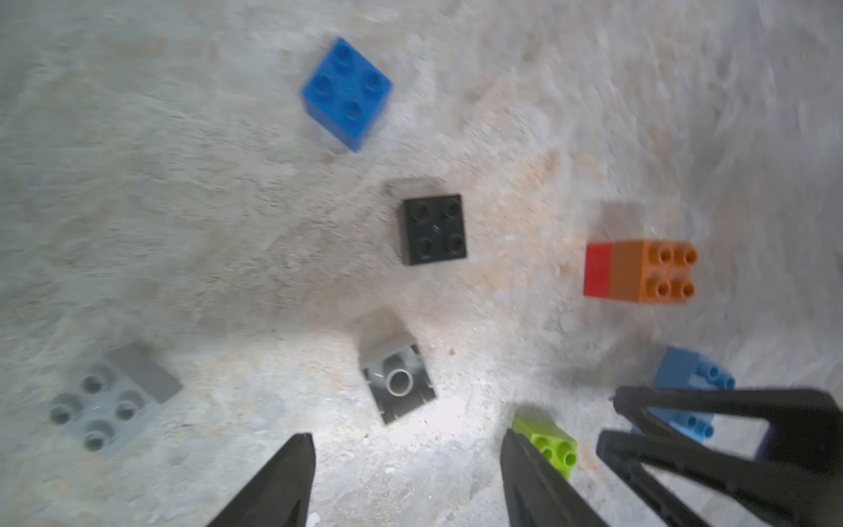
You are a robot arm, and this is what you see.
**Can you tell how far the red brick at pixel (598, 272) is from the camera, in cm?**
About 17.3cm

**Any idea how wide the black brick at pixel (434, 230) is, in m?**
About 0.031m

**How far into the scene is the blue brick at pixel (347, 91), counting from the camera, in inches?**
About 5.3in

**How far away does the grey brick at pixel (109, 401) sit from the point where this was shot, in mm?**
About 121mm

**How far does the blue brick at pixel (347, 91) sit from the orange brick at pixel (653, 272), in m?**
About 0.172m

